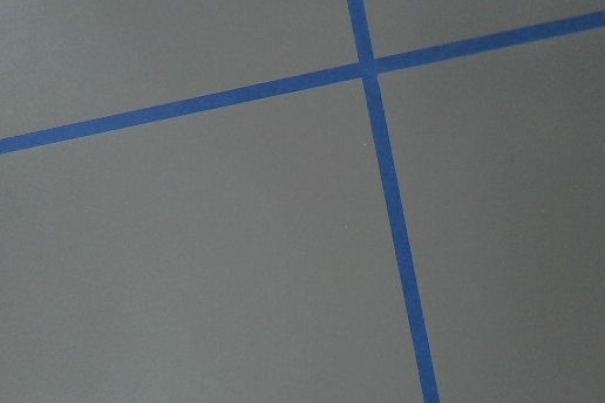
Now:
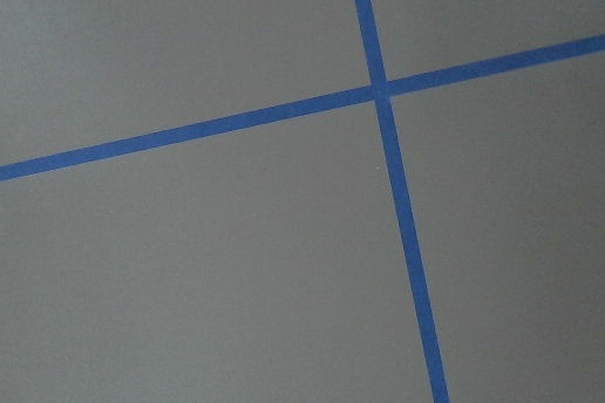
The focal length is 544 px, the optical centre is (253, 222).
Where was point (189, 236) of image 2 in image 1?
[177, 212]
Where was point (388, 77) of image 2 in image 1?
[376, 55]
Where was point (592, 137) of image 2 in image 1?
[577, 115]
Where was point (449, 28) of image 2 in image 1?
[436, 7]
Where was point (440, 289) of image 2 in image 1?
[426, 266]
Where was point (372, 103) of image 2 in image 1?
[359, 80]
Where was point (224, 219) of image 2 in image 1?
[212, 196]
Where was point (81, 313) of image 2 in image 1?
[69, 289]
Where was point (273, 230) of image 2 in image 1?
[261, 206]
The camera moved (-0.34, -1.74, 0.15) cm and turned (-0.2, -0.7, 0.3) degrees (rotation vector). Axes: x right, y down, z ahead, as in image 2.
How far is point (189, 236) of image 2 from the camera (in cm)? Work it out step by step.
Match in image 1: (177, 212)
Lens distortion: small
Without the rotation = (177, 212) rotated by (0.2, 0.7, -0.3) degrees = (184, 210)
Disparity in y = 210 − 236 = -26 px
Pixels from centre = 210 − 222 = -12 px
Depth = (focal length × move down − pixels from centre × move ahead) ÷ disparity = (544 × (-1.74) − (-12) × 0.15) ÷ (-26) = (-946.56 − (-1.8)) ÷ (-26) = -944.76 ÷ (-26) = 36.3 cm
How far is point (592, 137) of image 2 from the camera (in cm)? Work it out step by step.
Match in image 1: (577, 115)
Lens distortion: small
Without the rotation = (577, 115) rotated by (0.2, 0.7, -0.3) degrees = (586, 110)
Disparity in y = 110 − 137 = -27 px
Pixels from centre = 110 − 222 = -112 px
Depth = (focal length × move down − pixels from centre × move ahead) ÷ disparity = (544 × (-1.74) − (-112) × 0.15) ÷ (-27) = (-946.56 − (-16.8)) ÷ (-27) = -929.76 ÷ (-27) = 34.4 cm
